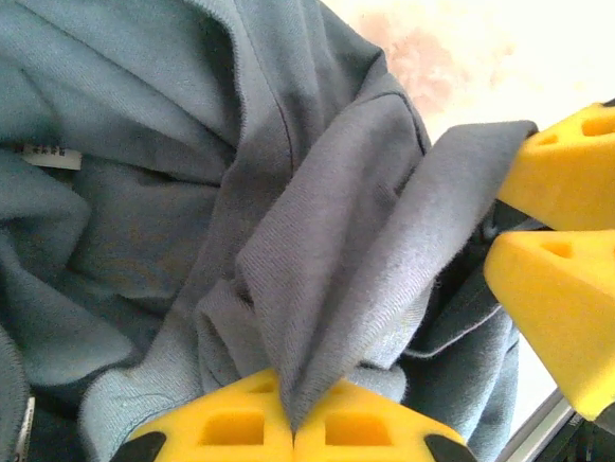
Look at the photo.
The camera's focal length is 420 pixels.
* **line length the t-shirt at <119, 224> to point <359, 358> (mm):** 91
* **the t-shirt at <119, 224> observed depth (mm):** 128
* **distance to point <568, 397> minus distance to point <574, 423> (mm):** -286
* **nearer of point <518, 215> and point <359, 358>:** point <359, 358>
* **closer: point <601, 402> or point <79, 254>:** point <601, 402>
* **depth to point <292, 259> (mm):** 87
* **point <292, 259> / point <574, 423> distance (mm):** 414
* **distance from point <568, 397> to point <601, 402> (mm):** 6
